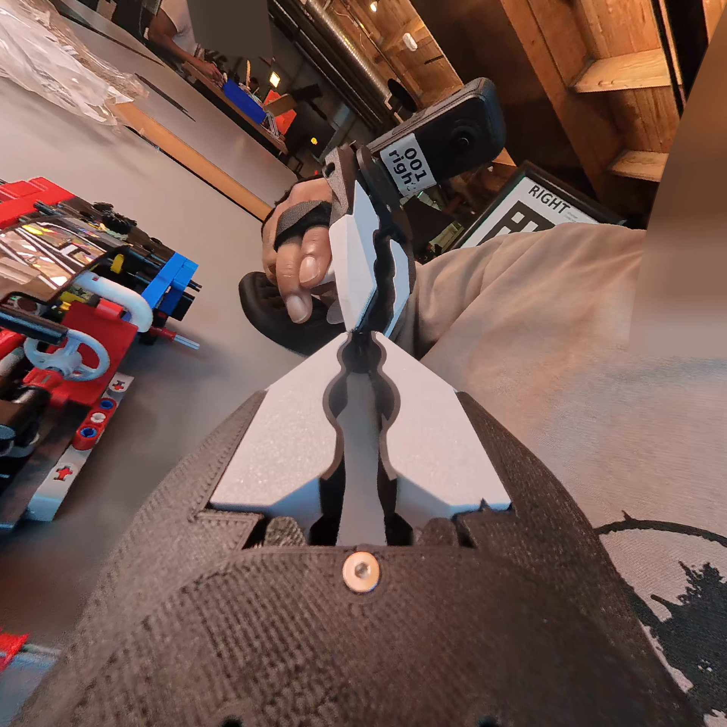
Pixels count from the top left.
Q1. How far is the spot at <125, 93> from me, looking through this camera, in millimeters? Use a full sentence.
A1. The range from the camera to the spot at <125, 93> is 433 millimeters.

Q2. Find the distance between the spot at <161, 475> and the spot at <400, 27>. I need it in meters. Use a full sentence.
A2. Measured point to point, the spot at <161, 475> and the spot at <400, 27> are 6.806 meters apart.

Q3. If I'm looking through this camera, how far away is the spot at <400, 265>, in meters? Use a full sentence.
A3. The depth of the spot at <400, 265> is 0.202 meters.

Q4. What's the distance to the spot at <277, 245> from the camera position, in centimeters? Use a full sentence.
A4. The distance from the camera to the spot at <277, 245> is 18.5 centimeters.

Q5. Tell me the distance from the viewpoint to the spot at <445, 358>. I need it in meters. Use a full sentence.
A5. From where the picture was taken, the spot at <445, 358> is about 0.306 meters away.

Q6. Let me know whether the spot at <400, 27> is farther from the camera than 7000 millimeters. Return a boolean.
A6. False

